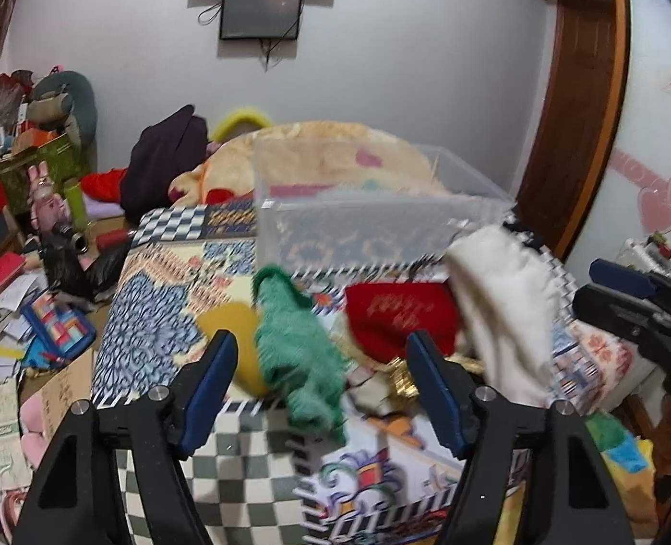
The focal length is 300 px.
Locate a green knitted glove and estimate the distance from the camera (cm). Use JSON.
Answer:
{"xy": [296, 357], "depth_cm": 12.0}

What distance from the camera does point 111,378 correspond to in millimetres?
154

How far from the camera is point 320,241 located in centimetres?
23.6

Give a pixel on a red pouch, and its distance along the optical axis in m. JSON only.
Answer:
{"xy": [400, 318], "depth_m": 0.175}

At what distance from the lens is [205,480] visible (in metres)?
0.12

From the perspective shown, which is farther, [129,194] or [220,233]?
[129,194]

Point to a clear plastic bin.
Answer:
(371, 218)

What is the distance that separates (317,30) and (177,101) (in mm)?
834

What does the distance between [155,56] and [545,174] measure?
270.0cm

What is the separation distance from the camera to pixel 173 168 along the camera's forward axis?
0.69 m

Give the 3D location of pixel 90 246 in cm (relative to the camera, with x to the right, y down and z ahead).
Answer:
(-69.0, -6.3, 61.9)

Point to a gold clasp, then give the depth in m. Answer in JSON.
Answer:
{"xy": [400, 381], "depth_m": 0.159}

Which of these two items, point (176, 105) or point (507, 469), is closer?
point (507, 469)

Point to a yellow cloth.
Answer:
(229,324)

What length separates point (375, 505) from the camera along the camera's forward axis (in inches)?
4.87

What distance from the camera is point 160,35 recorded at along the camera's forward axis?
92.8 centimetres

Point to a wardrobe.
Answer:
[659, 141]

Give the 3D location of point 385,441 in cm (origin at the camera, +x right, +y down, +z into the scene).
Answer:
(3.1, 10.2, 15.5)

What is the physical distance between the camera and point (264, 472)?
0.13m

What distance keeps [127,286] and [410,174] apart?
0.37 m

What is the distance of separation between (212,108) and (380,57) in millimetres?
974

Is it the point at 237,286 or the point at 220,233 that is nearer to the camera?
the point at 237,286

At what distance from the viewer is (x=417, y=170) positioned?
38.1 centimetres
